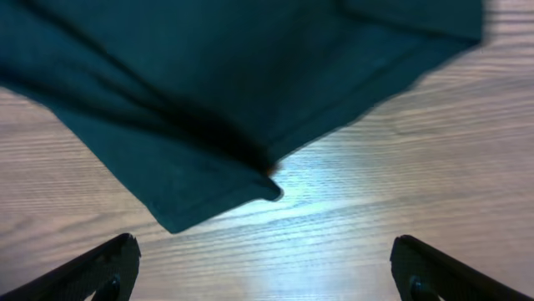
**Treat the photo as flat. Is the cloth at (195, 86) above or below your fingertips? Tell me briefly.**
In the photo, the cloth at (195, 86) is above the fingertips.

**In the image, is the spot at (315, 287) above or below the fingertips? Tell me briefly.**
The spot at (315, 287) appears below the fingertips in the image.

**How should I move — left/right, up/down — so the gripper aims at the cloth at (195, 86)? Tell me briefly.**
It needs 4.9 centimetres left and 3.2 centimetres up.

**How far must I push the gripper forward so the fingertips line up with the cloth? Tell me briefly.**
Close to 12.0 centimetres.

